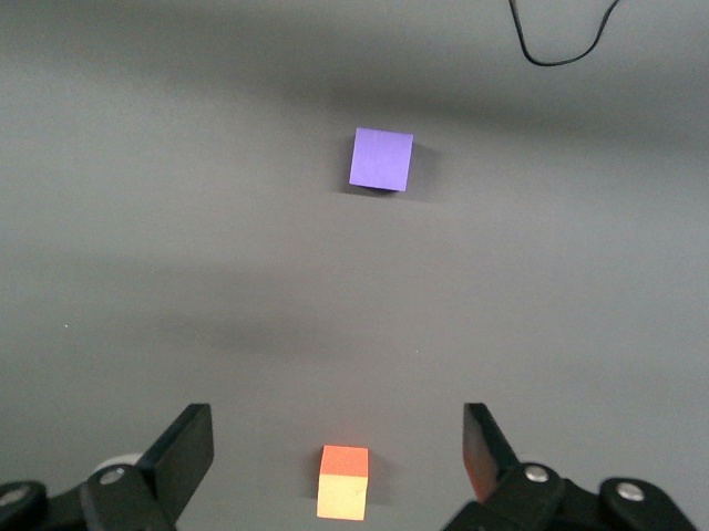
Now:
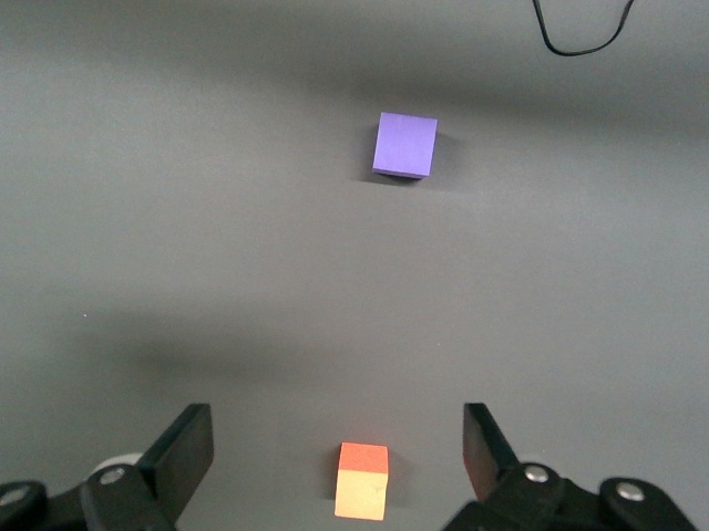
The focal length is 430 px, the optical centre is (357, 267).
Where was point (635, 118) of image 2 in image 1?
[611, 129]
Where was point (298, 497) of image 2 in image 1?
[283, 496]
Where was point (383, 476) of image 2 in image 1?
[363, 479]
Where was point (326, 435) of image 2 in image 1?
[308, 438]
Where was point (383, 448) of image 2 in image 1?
[364, 450]
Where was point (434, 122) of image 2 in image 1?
[410, 137]
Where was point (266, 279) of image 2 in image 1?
[246, 289]
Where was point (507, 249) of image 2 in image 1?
[484, 258]
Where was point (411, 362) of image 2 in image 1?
[390, 368]
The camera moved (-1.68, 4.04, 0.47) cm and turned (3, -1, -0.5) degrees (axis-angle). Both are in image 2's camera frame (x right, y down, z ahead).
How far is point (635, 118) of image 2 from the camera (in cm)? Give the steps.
In image 1: (611, 129)
Lens distortion: small
Corrected for the turn = (611, 129) rotated by (-3, 1, 0.5) degrees = (618, 154)
Parallax in y = 154 − 118 = 36 px
Pixels from centre = 154 − 267 = -113 px
Depth = (focal length × move down − pixels from centre × move ahead) ÷ parallax = (430 × 4.04 − (-113) × 0.47) ÷ 36 = (1737.2 − (-53.11)) ÷ 36 = 1790.31 ÷ 36 = 49.7 cm
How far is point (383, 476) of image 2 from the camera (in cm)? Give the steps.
In image 1: (363, 479)
Lens distortion: small
Corrected for the turn = (363, 479) rotated by (-3, 1, 0.5) degrees = (369, 508)
Parallax in y = 508 − 476 = 32 px
Pixels from centre = 508 − 267 = 241 px
Depth = (focal length × move down − pixels from centre × move ahead) ÷ parallax = (430 × 4.04 − 241 × 0.47) ÷ 32 = (1737.2 − 113.27) ÷ 32 = 1623.93 ÷ 32 = 50.7 cm
